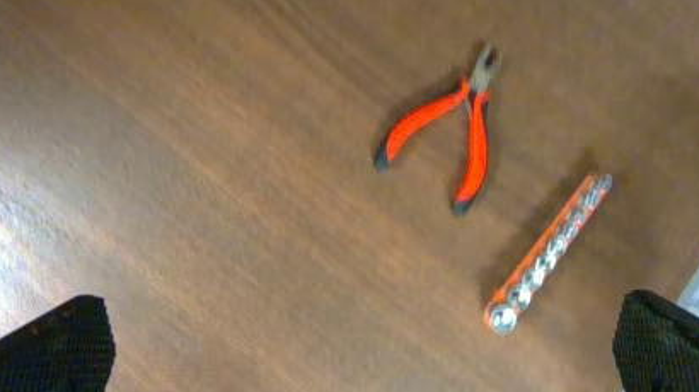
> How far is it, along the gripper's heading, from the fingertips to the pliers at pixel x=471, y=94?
10.7 in.
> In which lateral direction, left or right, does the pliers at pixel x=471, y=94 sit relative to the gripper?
Right.
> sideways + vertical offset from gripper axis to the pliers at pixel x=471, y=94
Right 2.7 in, down 2.8 in.
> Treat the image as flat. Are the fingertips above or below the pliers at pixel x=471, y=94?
Below.
